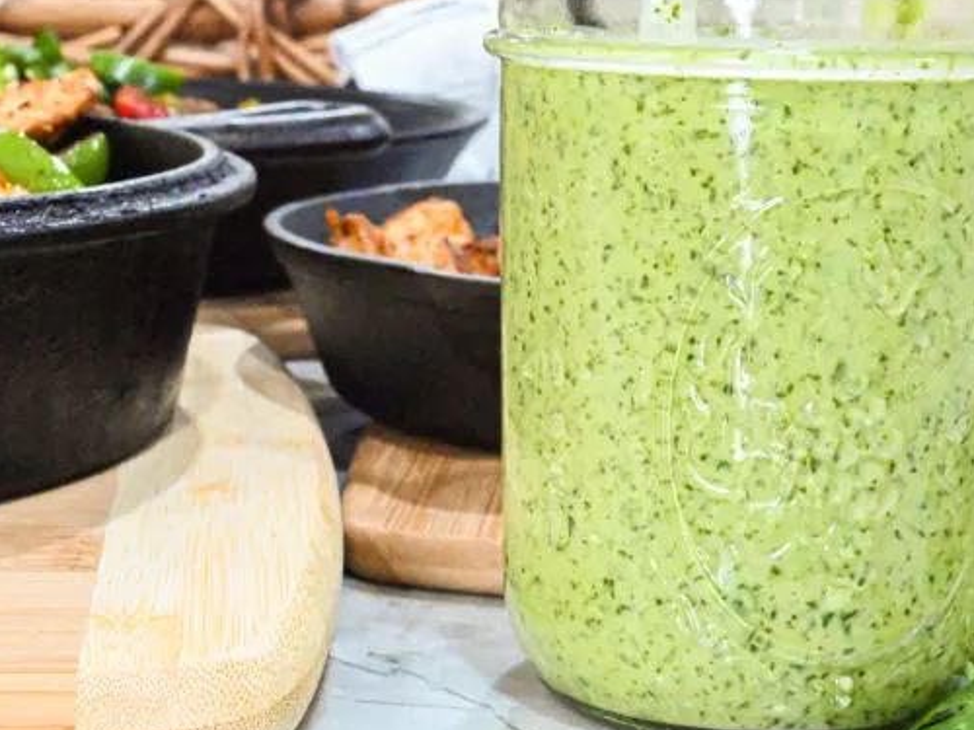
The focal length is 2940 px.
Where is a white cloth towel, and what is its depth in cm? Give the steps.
Position in the image: (435, 59)
Edge pixels: (390, 6), (497, 180)
Span in the image = √((497 - 390)² + (180 - 6)²) = 204 px
True span ≈ 5.7 cm
Depth = focal length · true span / span in the image = 2940 · 5.7 / 204 = 82.1 cm
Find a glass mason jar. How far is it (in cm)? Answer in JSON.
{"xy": [764, 310], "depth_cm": 46.3}
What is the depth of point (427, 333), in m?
0.572
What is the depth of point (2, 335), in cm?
53.6
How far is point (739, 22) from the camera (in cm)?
46.1
